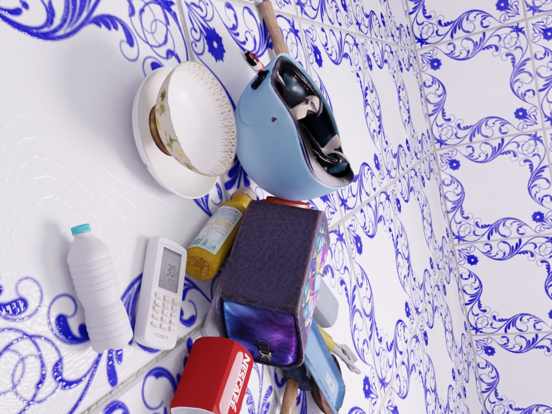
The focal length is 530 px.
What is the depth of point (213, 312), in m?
0.782
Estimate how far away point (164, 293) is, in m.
0.651
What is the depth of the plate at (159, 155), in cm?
73.0
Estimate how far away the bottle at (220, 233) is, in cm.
79.0
